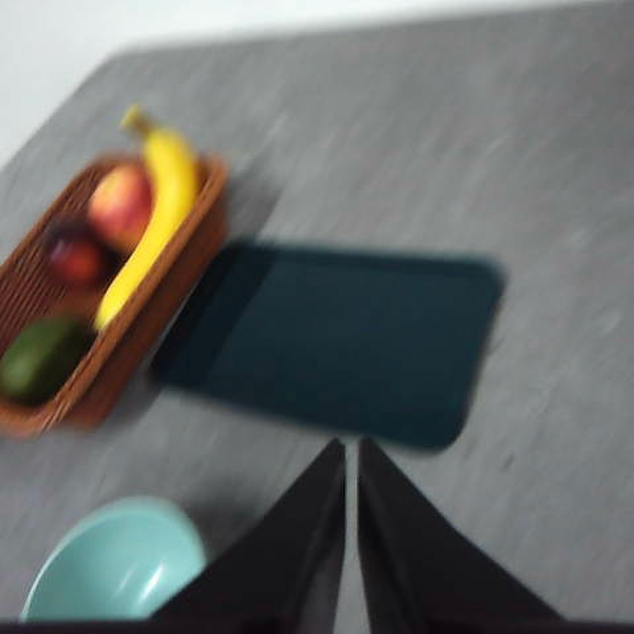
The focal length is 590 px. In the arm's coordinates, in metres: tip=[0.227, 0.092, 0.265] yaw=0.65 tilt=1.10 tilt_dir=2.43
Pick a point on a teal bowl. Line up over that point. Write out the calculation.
Teal bowl: pixel (124, 560)
Where the gripper would land: below the picture
Error right in the picture ≈ -0.242 m
Error up in the picture ≈ 0.067 m
Picture right, in the arm's axes = (cos(yaw), sin(yaw)) = (cos(0.65), sin(0.65)) = (0.796, 0.605)
Picture up, in the arm's axes = (-sin(yaw), cos(yaw)) = (-0.605, 0.796)
Move = error right × picture right + error up × picture up = -0.242 × (0.796, 0.605) + 0.067 × (-0.605, 0.796) = (-0.233, -0.093) m
New position = tip + move = (0.227, 0.092) + (-0.233, -0.093) = (-0.006, -0.001) m
Distance to move = √((-0.233)² + (-0.093)²) = 0.251 m
Lined up before the move (within 0.02 m)? 0.251 ≥ 0.02, so no
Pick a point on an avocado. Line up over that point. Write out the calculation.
Avocado: pixel (49, 349)
Where the gripper would land: below the picture
Error right in the picture ≈ -0.329 m
Error up in the picture ≈ 0.228 m
Picture right, in the arm's axes = (cos(yaw), sin(yaw)) = (cos(0.65), sin(0.65)) = (0.796, 0.605)
Picture up, in the arm's axes = (-sin(yaw), cos(yaw)) = (-0.605, 0.796)
Move = error right × picture right + error up × picture up = -0.329 × (0.796, 0.605) + 0.228 × (-0.605, 0.796) = (-0.400, -0.018) m
New position = tip + move = (0.227, 0.092) + (-0.400, -0.018) = (-0.173, 0.074) m
Distance to move = √((-0.400)² + (-0.018)²) = 0.400 m
Lined up before the move (within 0.02 m)? 0.400 ≥ 0.02, so no
